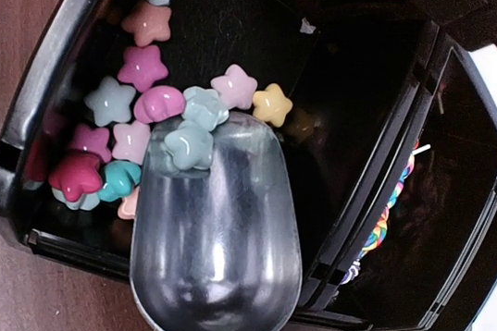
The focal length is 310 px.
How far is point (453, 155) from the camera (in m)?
0.178
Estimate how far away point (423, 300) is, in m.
0.170
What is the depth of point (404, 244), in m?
0.200
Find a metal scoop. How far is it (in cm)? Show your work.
Position in the image: (215, 263)
Endpoints: (131, 277), (300, 259)
Size in the image = sqrt((300 - 131)**2 + (277 - 259)**2) = 170 px
Real size ~ 5.8 cm
Distance = focal length * real size / size in the image = 310 * 5.8 / 170 = 10.6 cm
